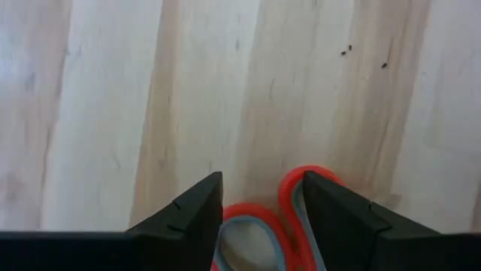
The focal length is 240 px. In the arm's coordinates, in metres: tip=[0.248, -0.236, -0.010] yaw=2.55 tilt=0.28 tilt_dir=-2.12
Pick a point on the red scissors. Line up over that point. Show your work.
Red scissors: at (289, 218)
Going straight down, the gripper lands at: (264, 176)
Gap right in the picture ≈ 0.011 m
Gap up in the picture ≈ -0.019 m
Picture right, in the arm's axes = (cos(yaw), sin(yaw)) = (cos(2.55), sin(2.55)) = (-0.830, 0.558)
Picture up, in the arm's axes = (-sin(yaw), cos(yaw)) = (-0.558, -0.830)
Move = gap right · picture right + gap up · picture up = 0.011 · (-0.830, 0.558) + (-0.019) · (-0.558, -0.830) = (0.001, 0.022) m
Goal = tip + move = (0.248, -0.236) + (0.001, 0.022) = (0.249, -0.214) m
Distance to move = √(0.001² + 0.022²) = 0.022 m
Already lined up (within 0.02 m)? 0.022 ≥ 0.02, so no
